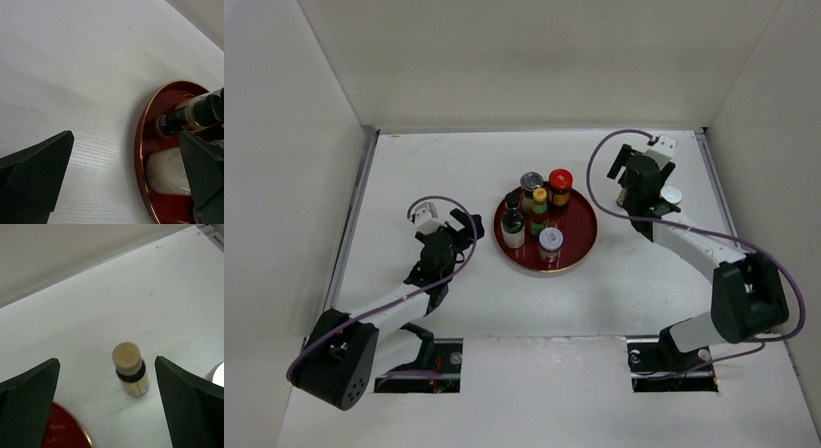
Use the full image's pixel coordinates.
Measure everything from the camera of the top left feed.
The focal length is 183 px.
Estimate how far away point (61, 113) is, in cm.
22.2
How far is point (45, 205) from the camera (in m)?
0.105
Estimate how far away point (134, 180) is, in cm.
25.2
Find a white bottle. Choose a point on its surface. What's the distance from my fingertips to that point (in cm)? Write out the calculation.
Where the fingertips would meet: pixel (125, 135), depth ≈ 14.9 cm
White bottle: pixel (170, 172), depth ≈ 22.9 cm
Ahead = object depth - fingertip depth = 22.9 - 14.9 = 8.0 cm
Right of the fingertips ≈ 5.4 cm
Down from the fingertips ≈ 5.7 cm
Distance = √(ahead² + right² + down²) = √(8.0² + 5.4² + 5.7²) = 11.2 cm
